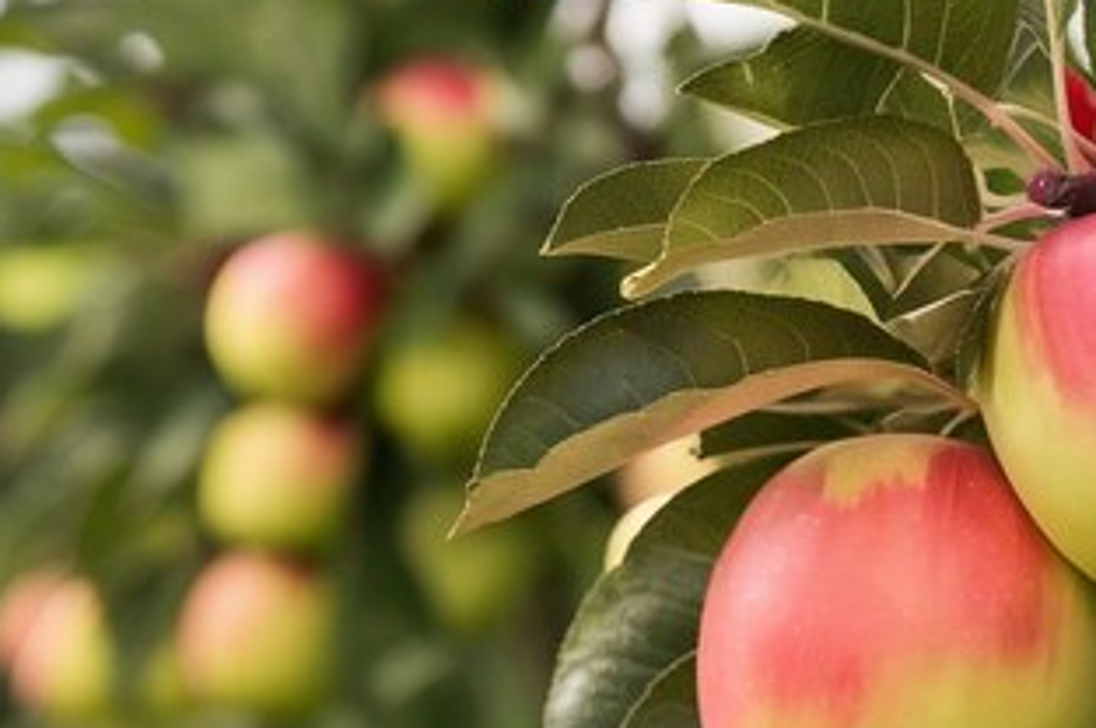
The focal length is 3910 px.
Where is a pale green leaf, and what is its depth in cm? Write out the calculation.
Location: (821, 197)
Opposite edges: (625, 281), (971, 166)
Span in the image = √((971 − 625)² + (281 − 166)²) = 365 px
Actual span ≈ 6.1 cm
Distance from the camera = focal length × actual span ÷ span in the image = 3910 × 6.1 ÷ 365 = 65.3 cm
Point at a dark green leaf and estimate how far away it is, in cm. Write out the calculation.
Location: (667, 386)
Opposite edges: (484, 446), (880, 327)
Span in the image = √((880 − 484)² + (446 − 327)²) = 413 px
Actual span ≈ 7.1 cm
Distance from the camera = focal length × actual span ÷ span in the image = 3910 × 7.1 ÷ 413 = 67.2 cm
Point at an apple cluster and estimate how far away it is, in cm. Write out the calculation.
Location: (309, 456)
Opposite edges: (155, 701), (491, 85)
Span in the image = √((491 − 155)² + (701 − 85)²) = 702 px
Actual span ≈ 23.3 cm
Distance from the camera = focal length × actual span ÷ span in the image = 3910 × 23.3 ÷ 702 = 129.8 cm
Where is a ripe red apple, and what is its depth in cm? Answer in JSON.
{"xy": [912, 677], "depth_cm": 67.0}
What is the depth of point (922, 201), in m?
0.672
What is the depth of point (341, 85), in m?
1.328
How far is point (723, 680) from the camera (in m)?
0.684
